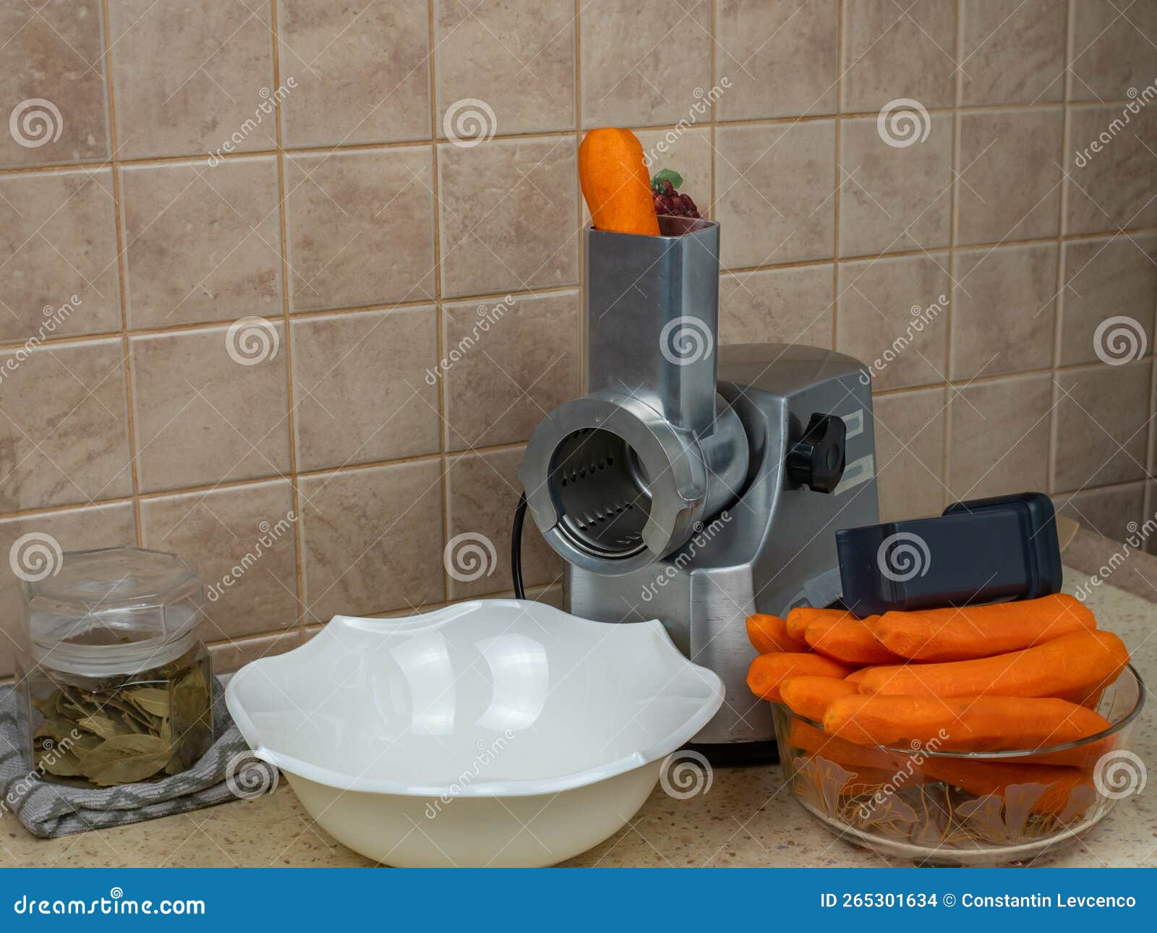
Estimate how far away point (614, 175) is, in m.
1.39
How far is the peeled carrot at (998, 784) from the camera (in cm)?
130.1
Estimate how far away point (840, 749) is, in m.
1.32
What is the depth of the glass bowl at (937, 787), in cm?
131.4
